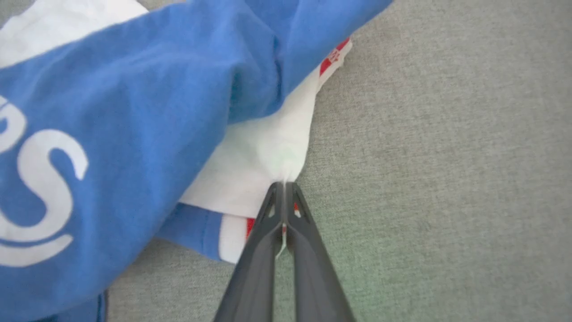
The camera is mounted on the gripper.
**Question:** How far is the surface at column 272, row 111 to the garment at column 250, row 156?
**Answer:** 0.023 metres.

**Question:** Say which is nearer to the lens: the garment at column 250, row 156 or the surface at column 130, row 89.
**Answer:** The surface at column 130, row 89.

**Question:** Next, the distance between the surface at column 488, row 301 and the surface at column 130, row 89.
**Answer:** 0.177 metres.

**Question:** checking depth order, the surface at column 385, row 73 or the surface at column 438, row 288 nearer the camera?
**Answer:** The surface at column 438, row 288.

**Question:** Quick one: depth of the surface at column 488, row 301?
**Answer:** 0.102 metres.

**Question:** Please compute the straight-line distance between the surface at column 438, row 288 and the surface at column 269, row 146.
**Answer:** 0.105 metres.

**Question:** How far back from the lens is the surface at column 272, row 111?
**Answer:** 0.097 metres.

